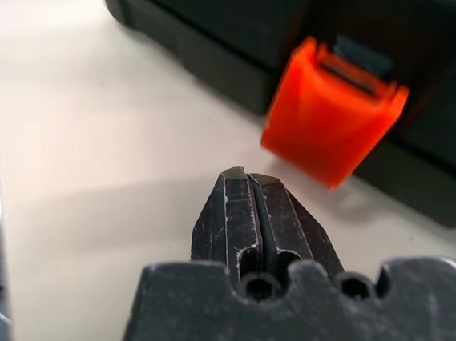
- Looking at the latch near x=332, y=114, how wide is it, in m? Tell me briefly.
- To grasp the latch near x=332, y=114, the gripper must open about 0.03 metres.
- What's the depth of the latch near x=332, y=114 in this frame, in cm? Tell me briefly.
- The latch near x=332, y=114 lies at roughly 8 centimetres from the camera.
